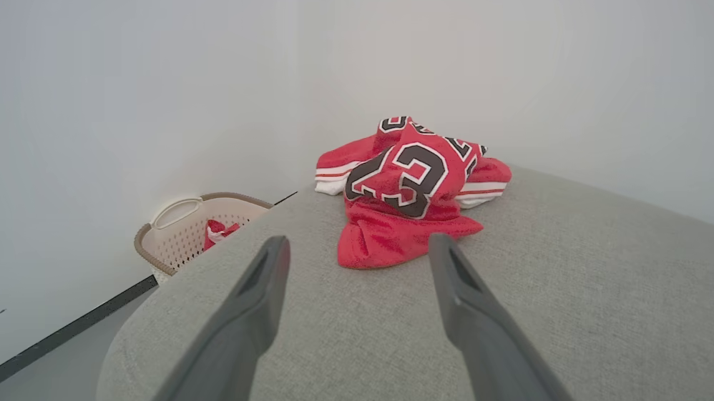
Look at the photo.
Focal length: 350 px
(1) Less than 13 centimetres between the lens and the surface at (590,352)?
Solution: No.
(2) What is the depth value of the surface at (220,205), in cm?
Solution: Approximately 79.9 centimetres.
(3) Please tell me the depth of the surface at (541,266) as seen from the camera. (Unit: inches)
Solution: Roughly 11.5 inches.
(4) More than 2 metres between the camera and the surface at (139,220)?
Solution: No.
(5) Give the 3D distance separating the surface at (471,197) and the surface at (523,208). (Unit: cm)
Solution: Around 5.9 centimetres.
